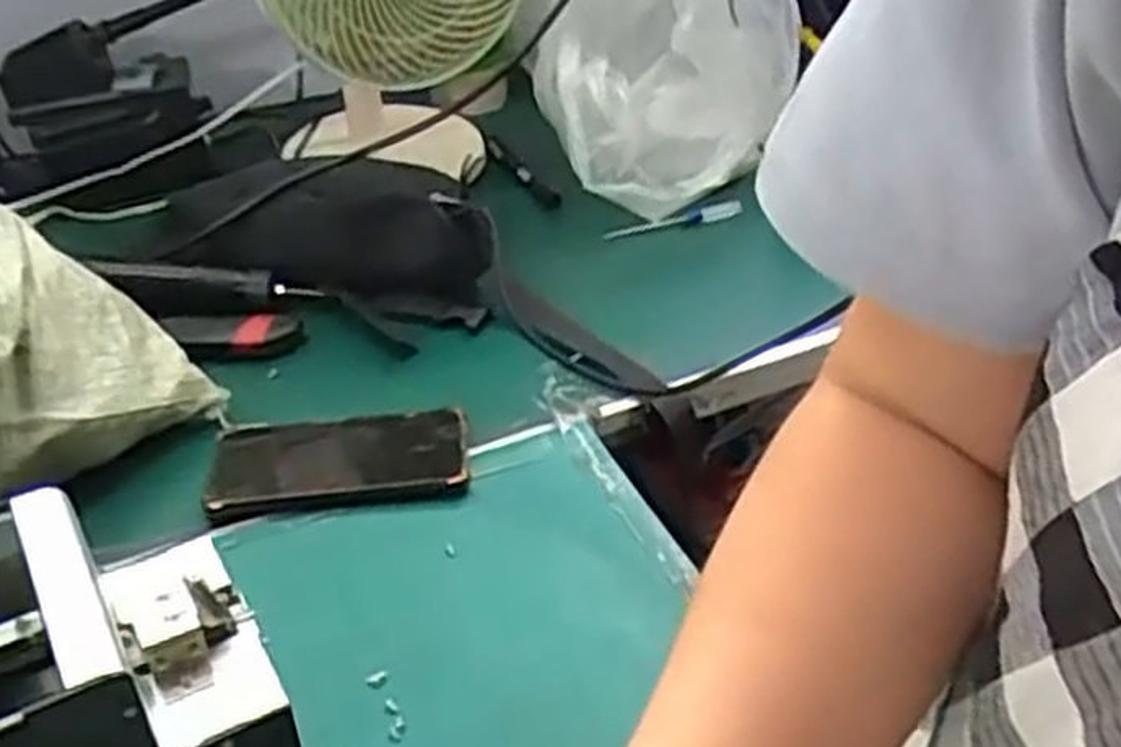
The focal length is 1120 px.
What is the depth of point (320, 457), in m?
0.744
